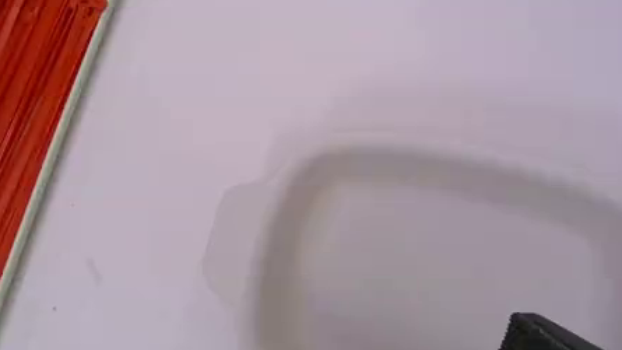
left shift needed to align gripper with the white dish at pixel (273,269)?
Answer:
no
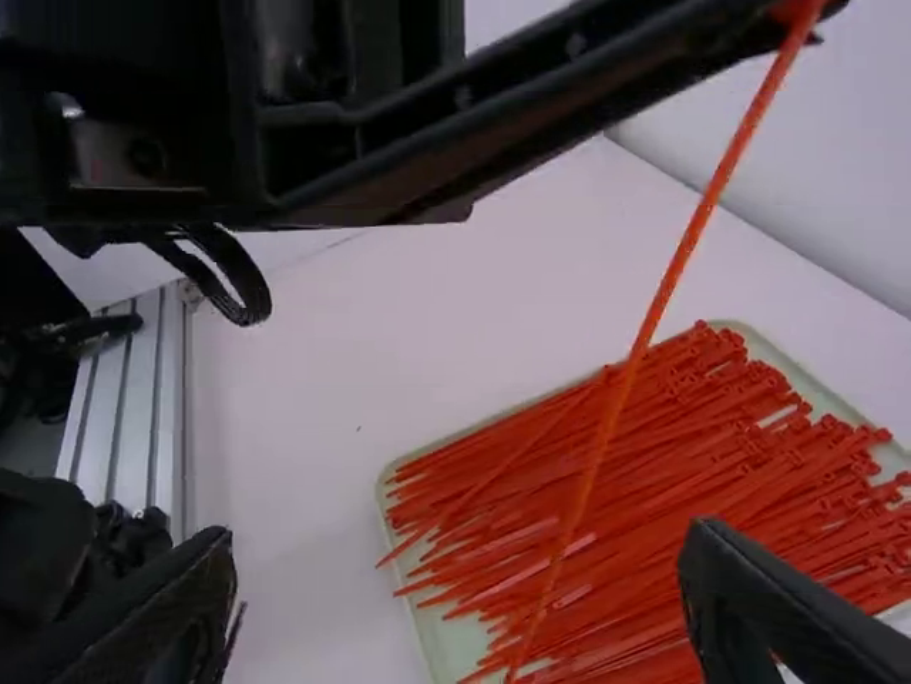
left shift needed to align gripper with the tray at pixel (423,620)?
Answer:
yes
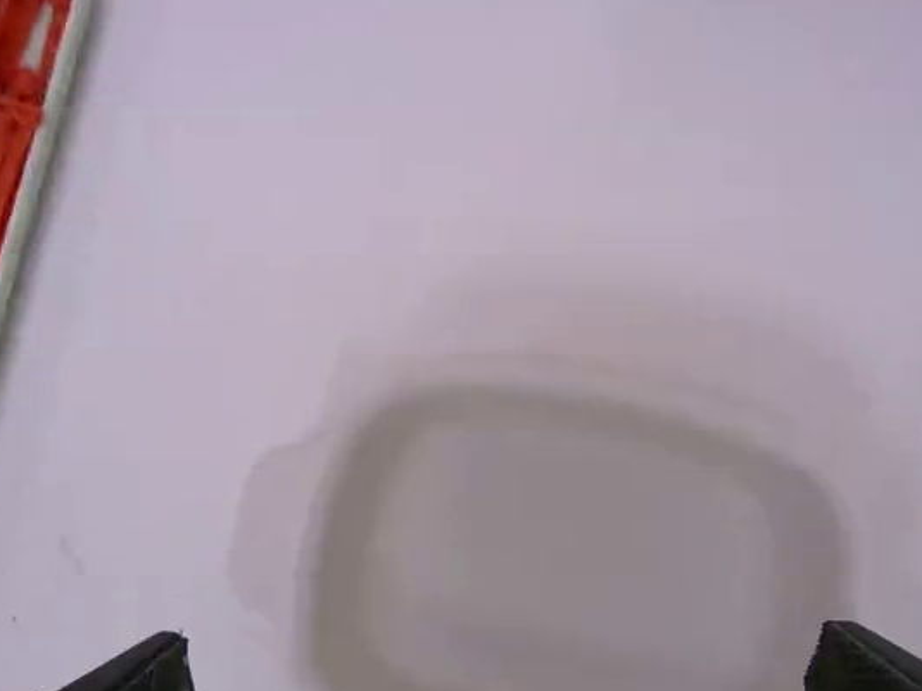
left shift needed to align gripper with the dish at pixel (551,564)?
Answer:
no
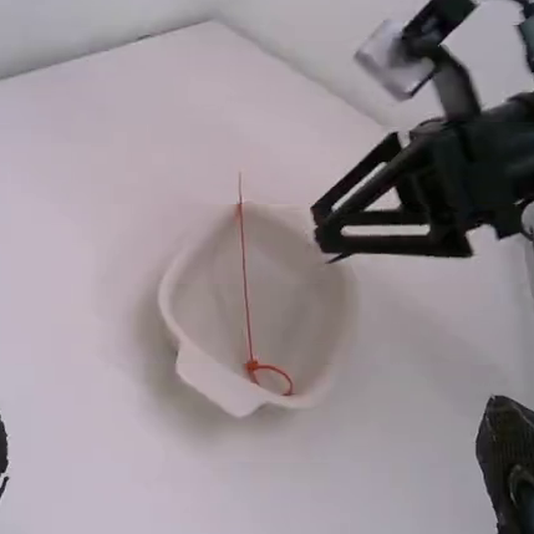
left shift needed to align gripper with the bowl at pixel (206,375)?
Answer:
yes
